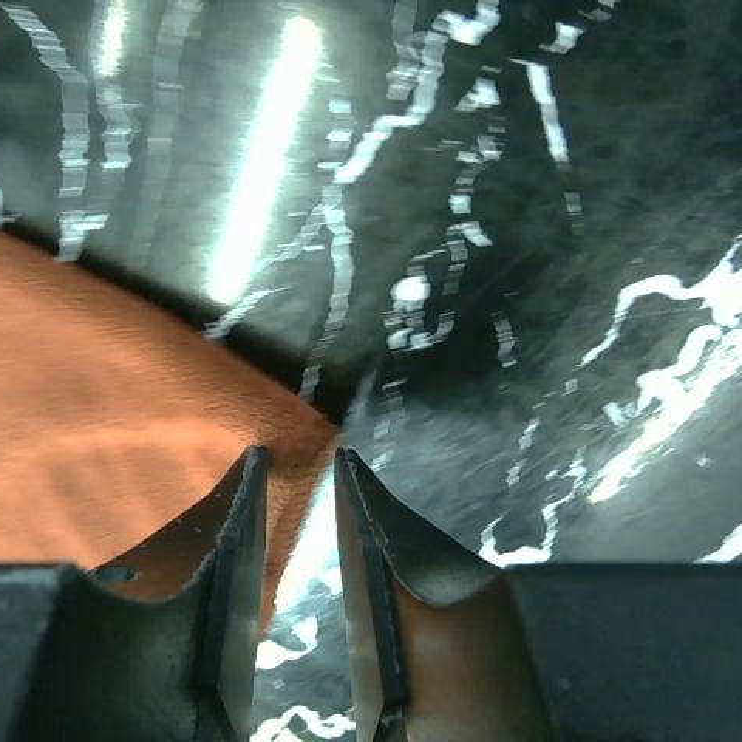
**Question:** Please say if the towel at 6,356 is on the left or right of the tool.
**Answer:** left

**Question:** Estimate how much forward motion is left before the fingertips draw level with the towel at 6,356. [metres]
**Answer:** 0.046

